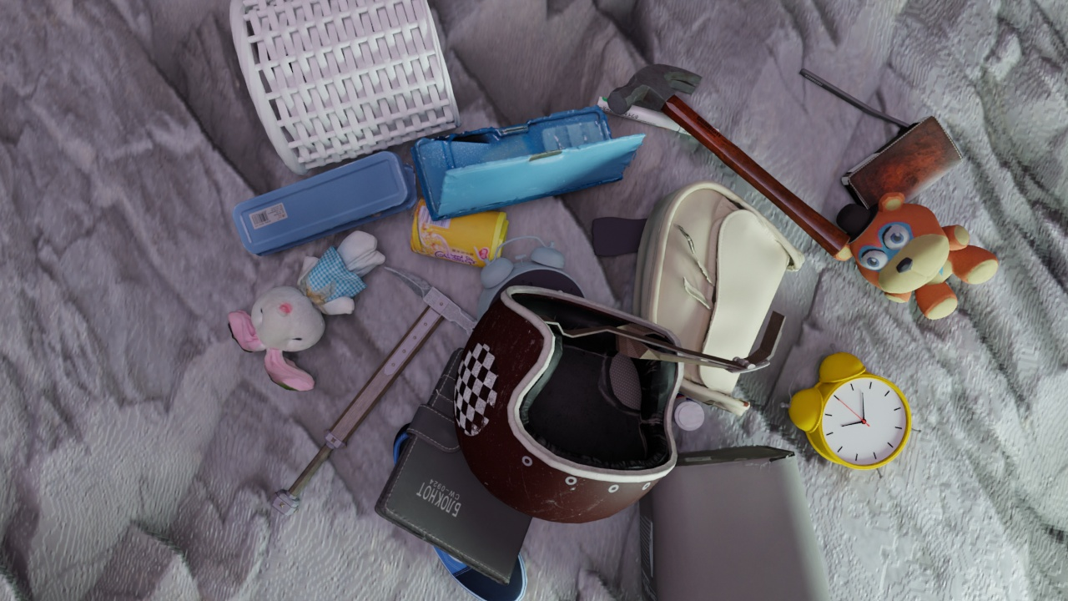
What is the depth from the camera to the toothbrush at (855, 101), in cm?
90.7
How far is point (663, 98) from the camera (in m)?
0.84
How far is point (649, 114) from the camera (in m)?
0.89
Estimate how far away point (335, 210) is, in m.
0.83
